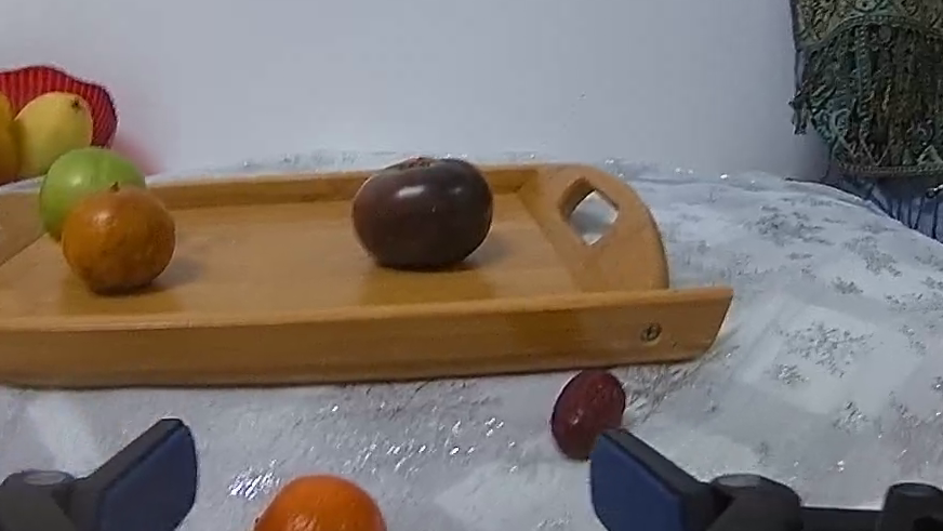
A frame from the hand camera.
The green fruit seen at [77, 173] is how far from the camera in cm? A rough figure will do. 39
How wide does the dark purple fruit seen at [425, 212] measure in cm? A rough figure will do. 7
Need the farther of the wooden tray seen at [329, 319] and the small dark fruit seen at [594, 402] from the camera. wooden tray
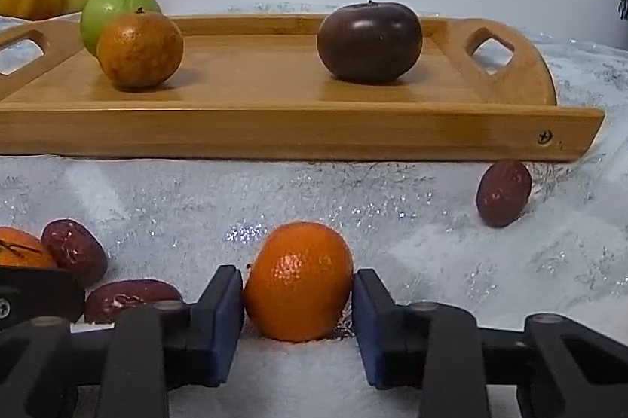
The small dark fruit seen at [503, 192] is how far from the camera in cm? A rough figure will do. 21
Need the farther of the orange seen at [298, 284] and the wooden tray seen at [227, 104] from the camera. wooden tray
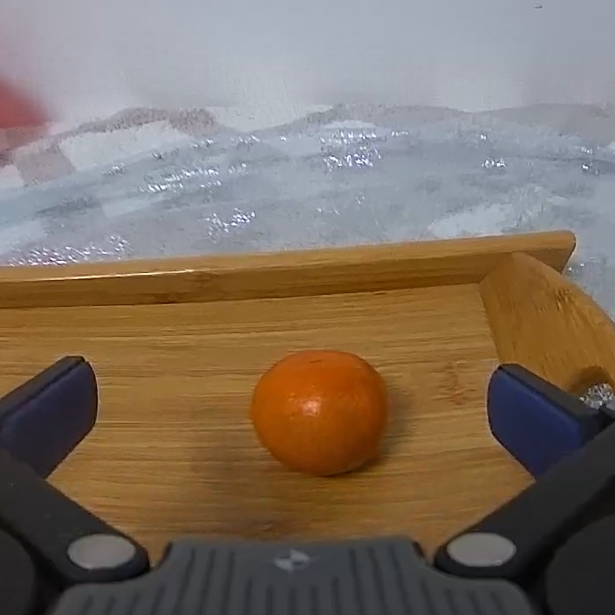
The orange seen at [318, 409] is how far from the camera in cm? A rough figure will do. 18
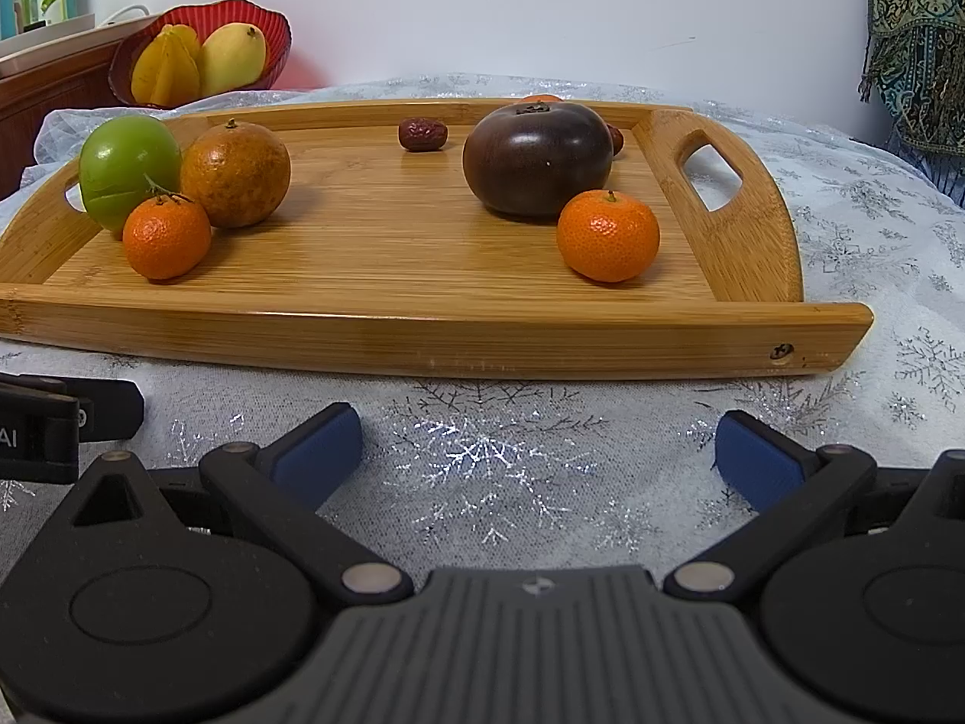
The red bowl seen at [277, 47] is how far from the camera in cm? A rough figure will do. 55
